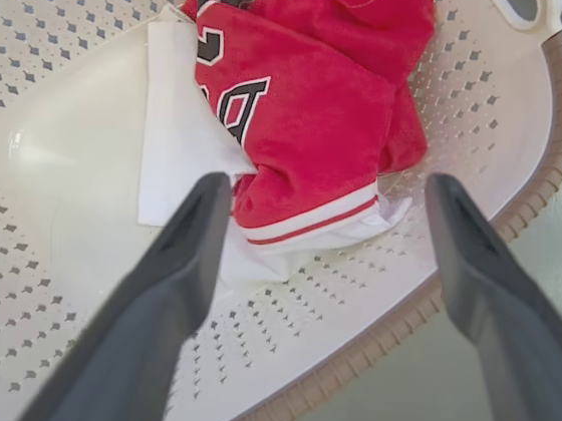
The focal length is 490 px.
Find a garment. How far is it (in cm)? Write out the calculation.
Position in the image: (314, 20)
Edges: (207, 100), (414, 67)
Size in the image = √((414 - 207)² + (100 - 67)²) = 210 px
Real size ≈ 12.2 cm
Depth = focal length · real size / size in the image = 490 · 12.2 / 210 = 28.5 cm
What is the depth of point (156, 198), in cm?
29.4
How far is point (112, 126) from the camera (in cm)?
29.5
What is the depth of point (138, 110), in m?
0.30
